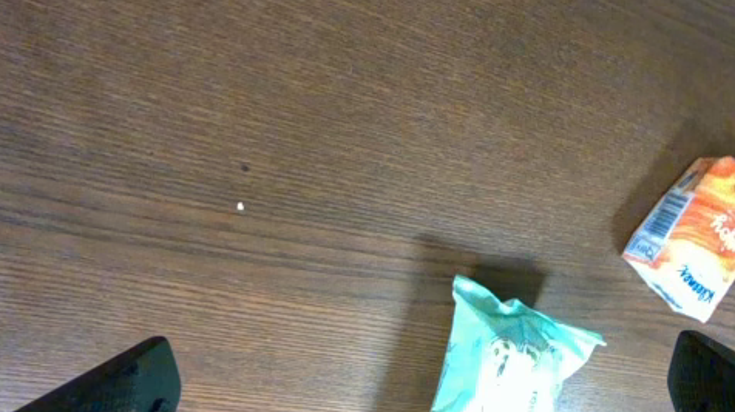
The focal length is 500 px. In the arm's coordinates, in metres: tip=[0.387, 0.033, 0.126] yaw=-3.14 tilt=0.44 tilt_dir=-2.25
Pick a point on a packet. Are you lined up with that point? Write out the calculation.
Packet: at (695, 241)
Where the gripper would land: (338, 225)
Gap right in the image ≈ 0.179 m
Gap up in the image ≈ -0.012 m
Image right, in the arm's axes = (cos(yaw), sin(yaw)) = (cos(-3.14), sin(-3.14)) = (-1.000, -0.002)
Image up, in the arm's axes = (-sin(yaw), cos(yaw)) = (0.002, -1.000)
Move = gap right × image right + gap up × image up = 0.179 × (-1.000, -0.002) + (-0.012) × (0.002, -1.000) = (-0.179, 0.012) m
Target = tip + move = (0.387, 0.033) + (-0.179, 0.012) = (0.208, 0.045) m
Distance to move = √((-0.179)² + 0.012²) = 0.179 m
Lined up (within 0.02 m)? 0.179 ≥ 0.02, so no
